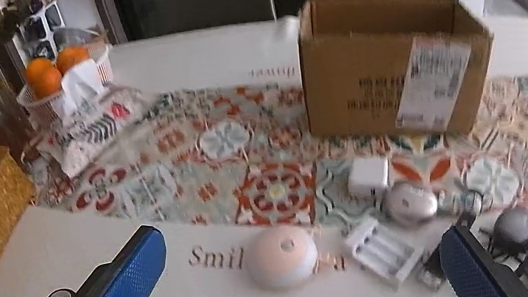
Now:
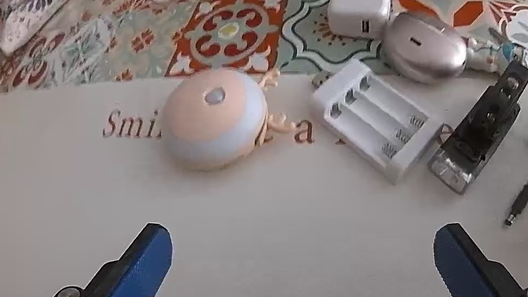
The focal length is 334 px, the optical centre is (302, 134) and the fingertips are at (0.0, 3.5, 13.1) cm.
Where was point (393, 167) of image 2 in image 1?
[395, 280]
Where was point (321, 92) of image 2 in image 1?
[350, 239]
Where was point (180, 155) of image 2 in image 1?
[264, 282]
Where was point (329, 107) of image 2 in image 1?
[355, 248]
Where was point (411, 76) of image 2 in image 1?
[402, 223]
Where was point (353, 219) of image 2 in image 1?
out of view
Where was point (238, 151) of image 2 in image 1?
[303, 278]
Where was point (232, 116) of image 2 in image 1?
[299, 257]
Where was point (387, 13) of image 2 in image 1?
[387, 183]
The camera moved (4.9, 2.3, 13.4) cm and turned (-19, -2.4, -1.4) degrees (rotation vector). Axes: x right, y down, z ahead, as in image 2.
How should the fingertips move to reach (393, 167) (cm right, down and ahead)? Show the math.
In image 1: (395, 280)
Lens distortion: too large to triangulate
Depth by eye ≈ 17.9 cm
Right of the camera = (x - centre x) · depth / focal length = (393 - 302) · 17.9 / 334 = 4.9 cm
Down from the camera = (y - centre y) · depth / focal length = (167 - 134) · 17.9 / 334 = 1.8 cm
From the fingertips = (right, down, depth) - fingertips = (4.9, 1.8, 17.9) - (0.0, 3.5, 13.1) = (4.9, -1.7, 4.8) cm
Between the fingers? no
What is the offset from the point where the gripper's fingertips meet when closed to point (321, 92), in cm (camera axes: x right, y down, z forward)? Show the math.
In image 1: (350, 239)
Lens distortion: small
With the camera's turn undone = (350, 239) rotated by (19, 2.4, 1.4) degrees = (361, 127)
Shift in x = 361 - 321 = 40 px
Pixels from centre = 361 - 302 = 59 px
Depth = (focal length · move right - pixels from centre · move ahead) / shift = (334 · 4.9 - 59 · 13.4) / 40 = (1636.6 - 790.6) / 40 = 846 / 40 = 21.1 cm
Right of the camera = (x - centre x) · depth / focal length = (321 - 302) · 21.1 / 334 = 1.2 cm
Down from the camera = (y - centre y) · depth / focal length = (92 - 134) · 21.1 / 334 = -2.7 cm
From the fingertips = (right, down, depth) - fingertips = (1.2, -2.7, 21.1) - (0.0, 3.5, 13.1) = (1.2, -6.2, 8.0) cm
Between the fingers? no
